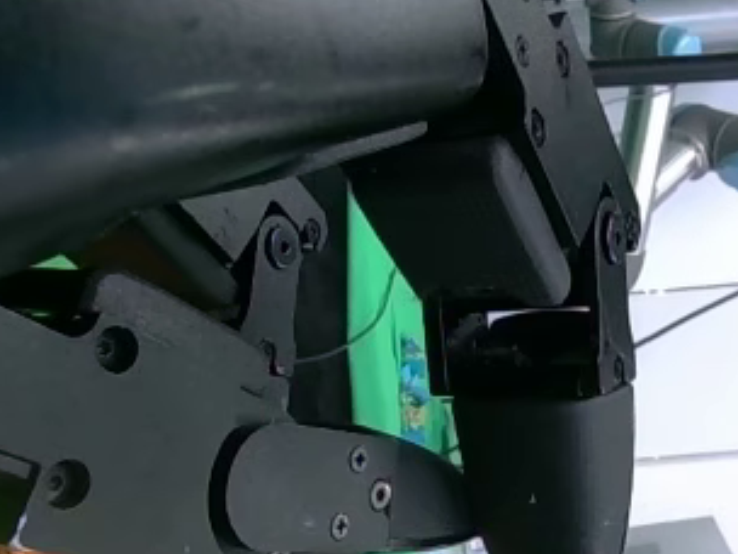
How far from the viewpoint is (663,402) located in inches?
85.08

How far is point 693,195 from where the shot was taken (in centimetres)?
201.0

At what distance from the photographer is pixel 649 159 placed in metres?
1.46

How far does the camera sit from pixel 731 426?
7.085 feet

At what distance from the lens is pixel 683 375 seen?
2133 mm
